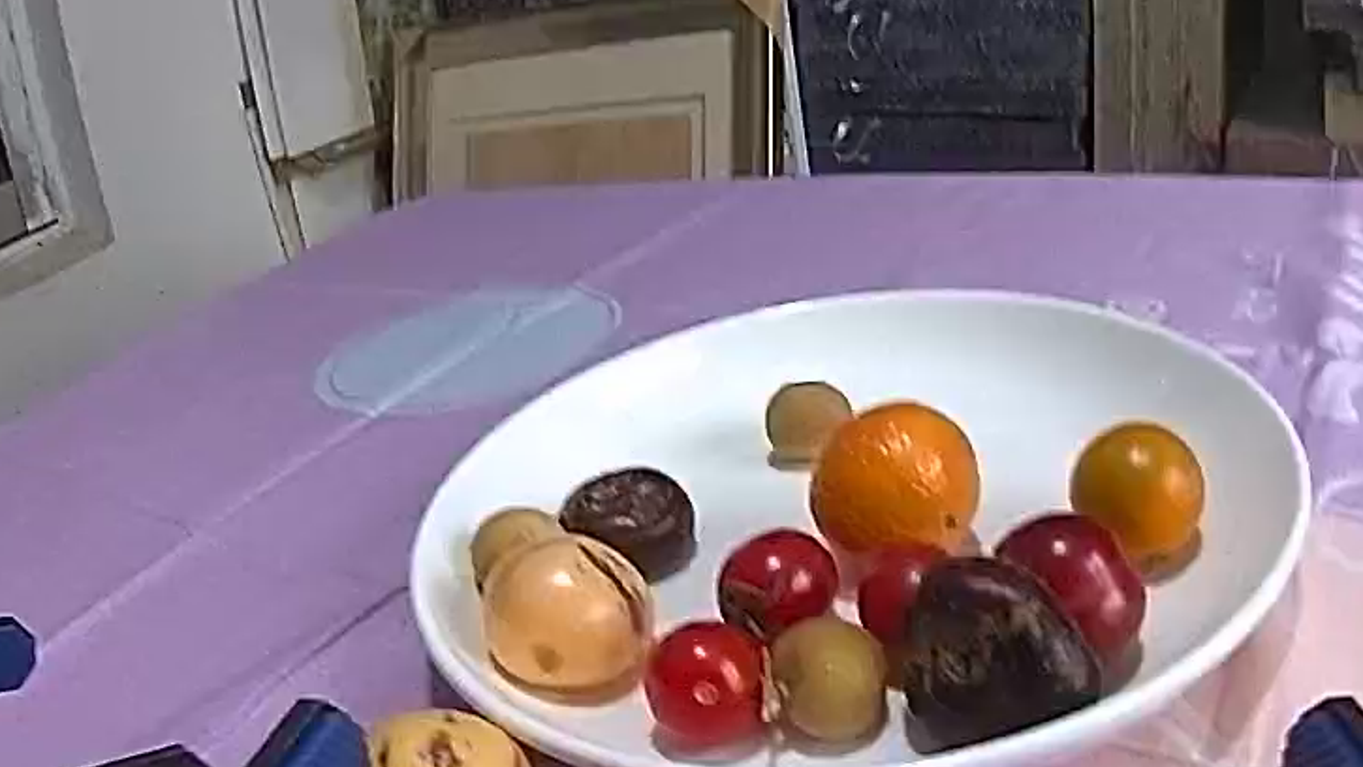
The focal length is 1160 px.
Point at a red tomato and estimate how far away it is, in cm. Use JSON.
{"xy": [709, 672], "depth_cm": 26.2}
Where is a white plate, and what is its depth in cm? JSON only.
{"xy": [1033, 375], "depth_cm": 41.5}
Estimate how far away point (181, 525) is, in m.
0.433
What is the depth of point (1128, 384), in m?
0.390
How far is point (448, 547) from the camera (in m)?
0.332
